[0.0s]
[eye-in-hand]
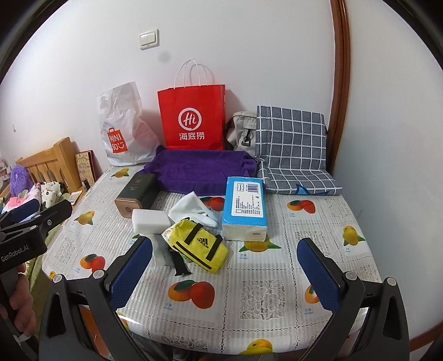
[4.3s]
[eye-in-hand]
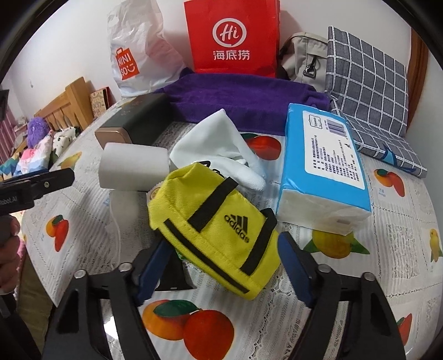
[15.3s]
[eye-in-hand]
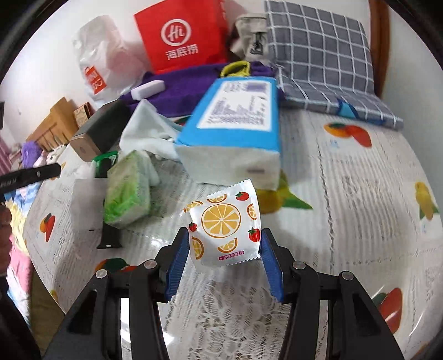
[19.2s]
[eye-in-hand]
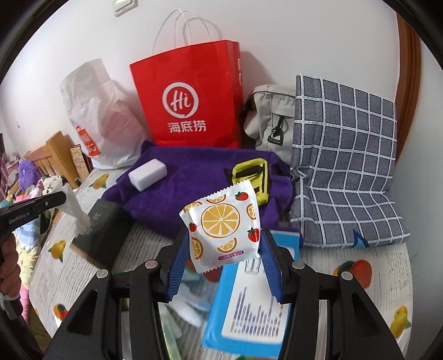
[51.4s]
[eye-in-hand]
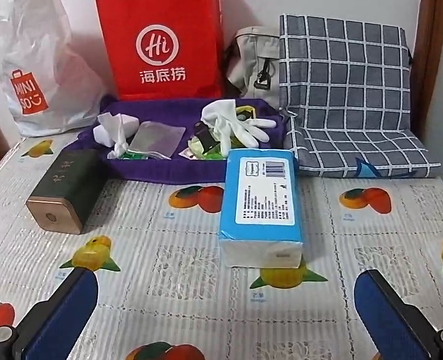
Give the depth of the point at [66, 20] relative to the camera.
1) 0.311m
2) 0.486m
2)
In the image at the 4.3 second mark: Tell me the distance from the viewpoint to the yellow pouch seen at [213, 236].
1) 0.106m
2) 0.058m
1)
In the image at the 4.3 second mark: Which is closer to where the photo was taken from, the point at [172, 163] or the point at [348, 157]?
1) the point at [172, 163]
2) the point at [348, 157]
2)
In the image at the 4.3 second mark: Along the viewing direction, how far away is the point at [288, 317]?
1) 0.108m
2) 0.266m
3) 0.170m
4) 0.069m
1)
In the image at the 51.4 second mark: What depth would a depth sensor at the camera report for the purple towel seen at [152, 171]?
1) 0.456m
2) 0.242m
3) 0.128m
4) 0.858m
1)
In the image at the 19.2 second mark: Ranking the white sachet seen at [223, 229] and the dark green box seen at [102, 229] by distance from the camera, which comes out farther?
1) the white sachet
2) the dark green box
2)
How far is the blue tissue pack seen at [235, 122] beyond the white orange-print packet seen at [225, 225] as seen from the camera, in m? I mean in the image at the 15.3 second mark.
0.021m
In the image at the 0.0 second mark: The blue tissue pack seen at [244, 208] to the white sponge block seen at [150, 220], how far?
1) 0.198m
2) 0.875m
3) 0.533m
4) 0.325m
1)
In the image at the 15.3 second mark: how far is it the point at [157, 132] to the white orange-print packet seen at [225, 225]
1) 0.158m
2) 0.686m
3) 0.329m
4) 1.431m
1)
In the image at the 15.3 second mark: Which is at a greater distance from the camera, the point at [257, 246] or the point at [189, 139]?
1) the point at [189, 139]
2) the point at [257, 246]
1)
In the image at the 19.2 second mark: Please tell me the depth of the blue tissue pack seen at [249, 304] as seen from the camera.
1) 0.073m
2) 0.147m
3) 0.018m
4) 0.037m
2)
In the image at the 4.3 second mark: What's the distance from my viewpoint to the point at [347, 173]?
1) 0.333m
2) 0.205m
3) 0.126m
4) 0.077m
3)
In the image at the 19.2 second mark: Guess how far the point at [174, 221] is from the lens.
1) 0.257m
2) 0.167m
1)
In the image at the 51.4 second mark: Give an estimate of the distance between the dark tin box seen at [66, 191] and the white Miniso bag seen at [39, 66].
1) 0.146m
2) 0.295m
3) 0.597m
2)
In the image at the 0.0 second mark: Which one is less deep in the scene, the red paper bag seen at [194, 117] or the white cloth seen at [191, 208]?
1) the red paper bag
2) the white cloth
2)
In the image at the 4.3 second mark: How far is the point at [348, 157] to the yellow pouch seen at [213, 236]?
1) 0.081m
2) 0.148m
2)
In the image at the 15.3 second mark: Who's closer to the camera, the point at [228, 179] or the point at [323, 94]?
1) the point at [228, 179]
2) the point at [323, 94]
1)
